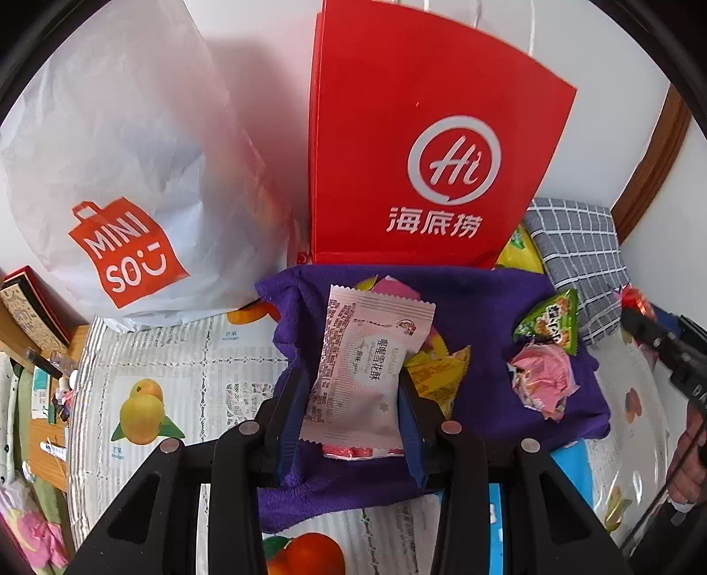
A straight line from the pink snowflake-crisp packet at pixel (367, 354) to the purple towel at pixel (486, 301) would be 0.24 m long.
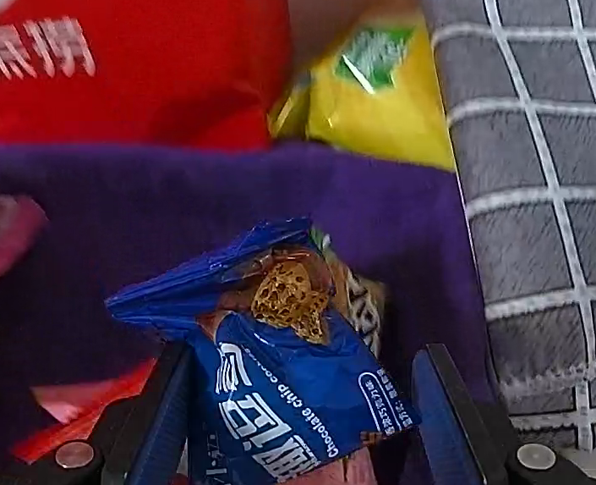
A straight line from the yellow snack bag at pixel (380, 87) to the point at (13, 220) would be 0.19 m long.
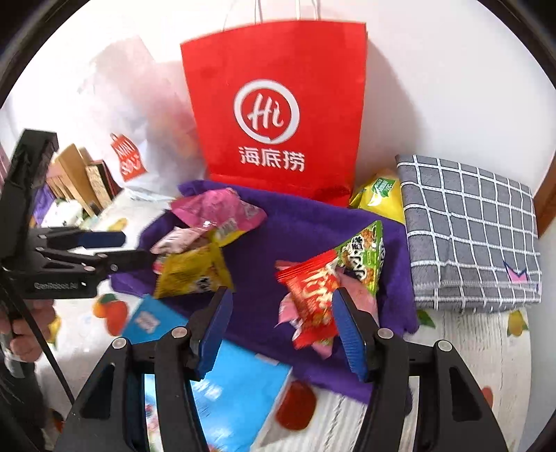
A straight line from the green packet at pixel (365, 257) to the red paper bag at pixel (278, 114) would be 0.19 m long.
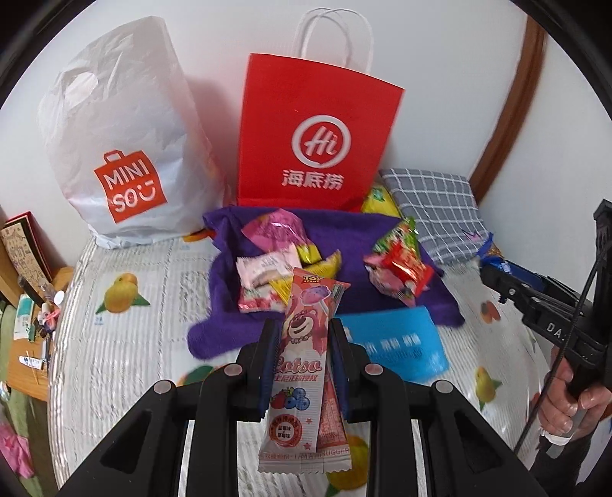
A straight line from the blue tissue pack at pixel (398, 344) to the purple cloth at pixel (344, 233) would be 0.24 m long.
